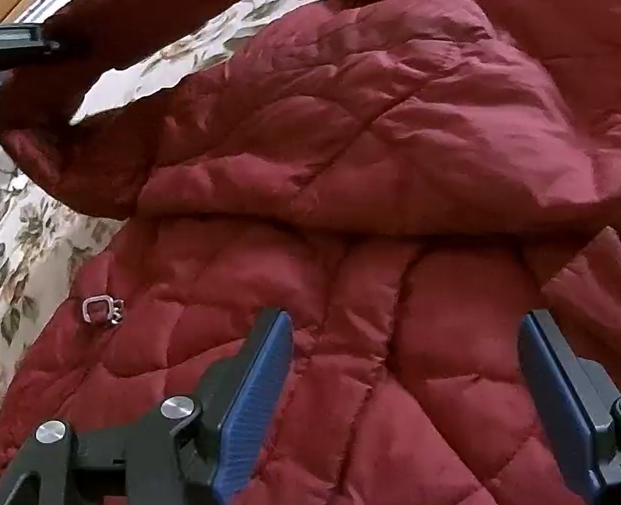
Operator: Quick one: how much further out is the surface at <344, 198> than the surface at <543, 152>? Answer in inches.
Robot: 1.9 inches
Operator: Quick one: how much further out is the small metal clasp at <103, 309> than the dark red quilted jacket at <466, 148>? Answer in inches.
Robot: 4.4 inches
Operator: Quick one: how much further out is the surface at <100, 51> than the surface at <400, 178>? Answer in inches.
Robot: 3.6 inches
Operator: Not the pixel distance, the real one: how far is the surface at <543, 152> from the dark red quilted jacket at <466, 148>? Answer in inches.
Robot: 1.3 inches
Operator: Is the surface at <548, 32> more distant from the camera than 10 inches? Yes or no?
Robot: no
